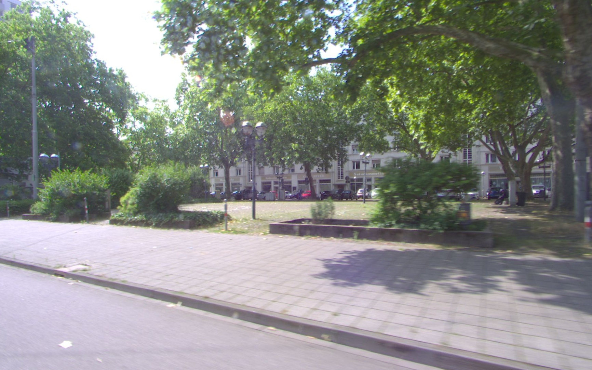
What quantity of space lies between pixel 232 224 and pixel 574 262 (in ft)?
31.8

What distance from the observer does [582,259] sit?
6239 mm

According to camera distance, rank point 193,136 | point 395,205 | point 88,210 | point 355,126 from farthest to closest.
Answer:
point 193,136 → point 355,126 → point 88,210 → point 395,205

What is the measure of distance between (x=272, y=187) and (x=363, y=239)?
2549 inches

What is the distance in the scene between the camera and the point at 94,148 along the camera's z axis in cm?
3814

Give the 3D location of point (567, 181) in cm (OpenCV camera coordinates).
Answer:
(1176, -13, 1497)

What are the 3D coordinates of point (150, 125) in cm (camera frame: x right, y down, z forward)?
(-2338, -921, 5348)

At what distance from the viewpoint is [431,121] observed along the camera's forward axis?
2322cm

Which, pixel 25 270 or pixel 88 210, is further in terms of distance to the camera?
pixel 88 210

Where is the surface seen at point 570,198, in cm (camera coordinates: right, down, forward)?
(1185, 57, 1487)

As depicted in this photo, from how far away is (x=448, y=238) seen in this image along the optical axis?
301 inches

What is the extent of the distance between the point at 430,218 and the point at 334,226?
2405 mm

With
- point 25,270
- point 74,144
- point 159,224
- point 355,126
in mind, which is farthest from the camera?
point 355,126

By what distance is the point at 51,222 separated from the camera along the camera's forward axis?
49.6 ft

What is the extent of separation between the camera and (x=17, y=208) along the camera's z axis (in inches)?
803

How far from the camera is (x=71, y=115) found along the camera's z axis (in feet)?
112

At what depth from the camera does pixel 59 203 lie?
53.5ft

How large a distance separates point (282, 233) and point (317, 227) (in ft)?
3.78

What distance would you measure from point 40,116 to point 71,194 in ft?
58.5

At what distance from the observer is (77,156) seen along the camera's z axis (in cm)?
3722

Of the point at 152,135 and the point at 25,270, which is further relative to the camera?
the point at 152,135

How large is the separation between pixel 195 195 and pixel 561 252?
34194 millimetres

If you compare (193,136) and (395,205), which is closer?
(395,205)
